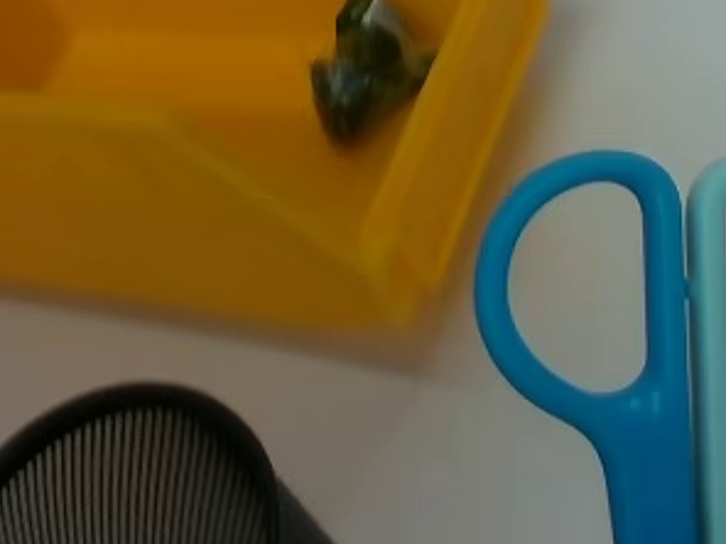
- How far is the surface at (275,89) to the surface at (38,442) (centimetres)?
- 21.5 cm.
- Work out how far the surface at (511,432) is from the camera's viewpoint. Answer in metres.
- 0.408 m.
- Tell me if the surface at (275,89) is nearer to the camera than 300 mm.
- No.
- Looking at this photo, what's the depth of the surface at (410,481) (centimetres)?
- 41.1 cm.
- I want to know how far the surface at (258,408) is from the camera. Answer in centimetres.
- 44.5 cm.
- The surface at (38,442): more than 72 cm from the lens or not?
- No.
